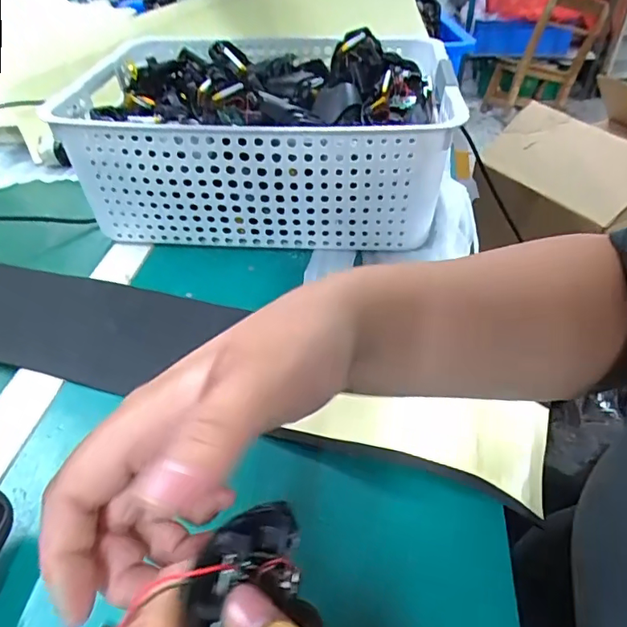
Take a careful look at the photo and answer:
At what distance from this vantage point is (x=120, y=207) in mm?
473

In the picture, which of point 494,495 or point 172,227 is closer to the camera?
point 494,495

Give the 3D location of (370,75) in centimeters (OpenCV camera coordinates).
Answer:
(6.1, -25.5, 55.8)

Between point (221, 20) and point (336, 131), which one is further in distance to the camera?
point (221, 20)

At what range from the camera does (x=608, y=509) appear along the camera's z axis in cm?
21.6

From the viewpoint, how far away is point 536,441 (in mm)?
330

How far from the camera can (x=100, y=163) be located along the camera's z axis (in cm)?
44.1

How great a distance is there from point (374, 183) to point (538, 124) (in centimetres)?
123.4

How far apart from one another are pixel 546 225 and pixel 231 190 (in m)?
1.123

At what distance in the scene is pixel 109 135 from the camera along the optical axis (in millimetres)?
420

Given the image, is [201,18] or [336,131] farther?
[201,18]

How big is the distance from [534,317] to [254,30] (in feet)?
1.794

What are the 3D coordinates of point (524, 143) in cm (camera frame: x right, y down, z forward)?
(58.9, -47.4, 145.7)

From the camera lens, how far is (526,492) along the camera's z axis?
321mm

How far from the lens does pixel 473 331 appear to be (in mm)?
263

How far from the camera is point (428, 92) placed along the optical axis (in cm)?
51.7

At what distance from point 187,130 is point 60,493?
0.311 meters

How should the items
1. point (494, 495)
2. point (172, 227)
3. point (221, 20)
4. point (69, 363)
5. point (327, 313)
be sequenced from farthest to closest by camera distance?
point (221, 20)
point (172, 227)
point (69, 363)
point (494, 495)
point (327, 313)

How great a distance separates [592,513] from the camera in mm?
227

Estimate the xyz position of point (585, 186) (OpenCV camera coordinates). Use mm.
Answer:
(742, -347, 1424)

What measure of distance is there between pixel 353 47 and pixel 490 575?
502mm

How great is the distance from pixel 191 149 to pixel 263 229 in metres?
0.093

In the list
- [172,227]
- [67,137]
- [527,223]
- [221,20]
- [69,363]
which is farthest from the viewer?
[527,223]
